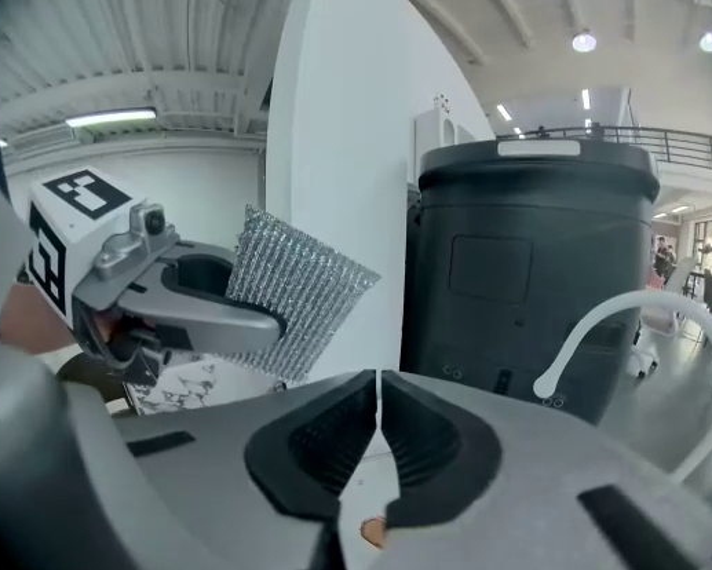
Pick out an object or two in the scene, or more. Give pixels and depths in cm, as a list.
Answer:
- tall dark bin (526,281): 30.7 cm

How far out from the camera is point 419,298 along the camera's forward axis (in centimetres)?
50.8

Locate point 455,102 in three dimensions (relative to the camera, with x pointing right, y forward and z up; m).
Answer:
(0.968, 1.504, 1.861)

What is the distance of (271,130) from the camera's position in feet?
1.065

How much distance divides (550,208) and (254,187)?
3965 mm

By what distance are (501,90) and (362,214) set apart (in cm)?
595.9

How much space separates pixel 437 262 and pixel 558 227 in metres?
0.255

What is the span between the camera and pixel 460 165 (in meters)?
0.307

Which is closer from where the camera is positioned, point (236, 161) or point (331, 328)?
point (331, 328)

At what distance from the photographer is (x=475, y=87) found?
3082mm

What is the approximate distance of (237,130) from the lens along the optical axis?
2.391 m

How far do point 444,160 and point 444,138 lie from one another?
157.7cm

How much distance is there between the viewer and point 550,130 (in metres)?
2.765

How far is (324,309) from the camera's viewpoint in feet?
0.446

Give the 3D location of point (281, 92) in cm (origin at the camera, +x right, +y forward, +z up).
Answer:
(-14.4, 27.7, 33.7)

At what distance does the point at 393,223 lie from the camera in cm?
39.0

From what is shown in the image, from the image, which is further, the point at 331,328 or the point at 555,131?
the point at 555,131

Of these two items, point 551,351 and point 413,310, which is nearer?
point 551,351
